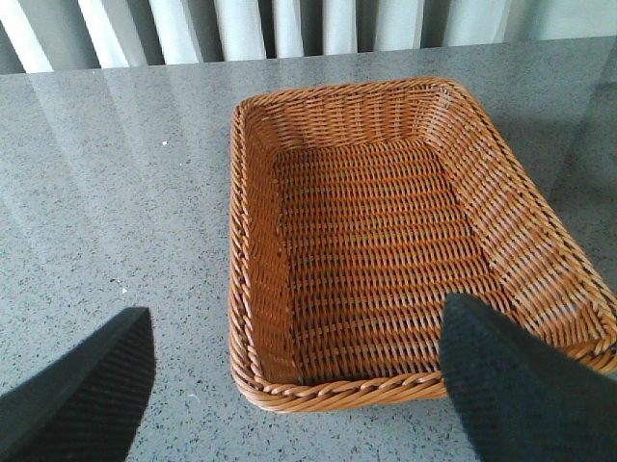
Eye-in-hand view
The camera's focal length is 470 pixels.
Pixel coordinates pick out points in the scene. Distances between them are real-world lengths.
range the spot at pixel 171,137 to the spot at pixel 184,427 - 343 millimetres
farther object (the spot at pixel 331,212 | the spot at pixel 392,358) - the spot at pixel 331,212
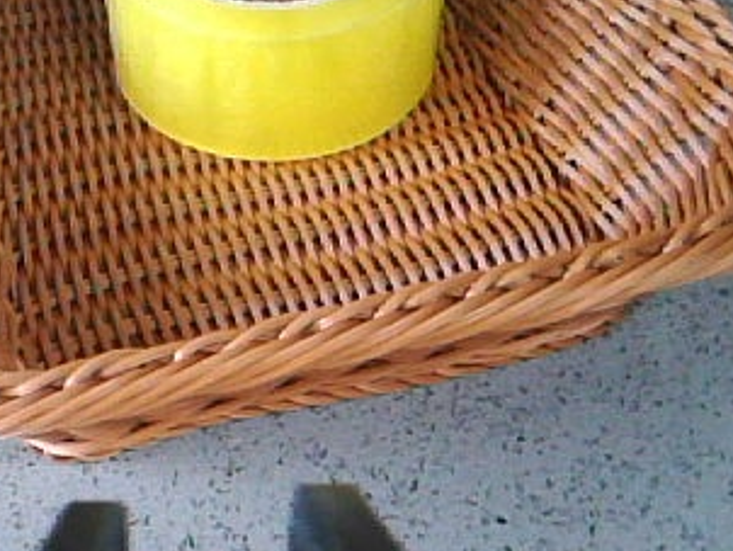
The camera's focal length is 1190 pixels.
range the spot at pixel 515,195 to the spot at pixel 122,37 - 131 millimetres
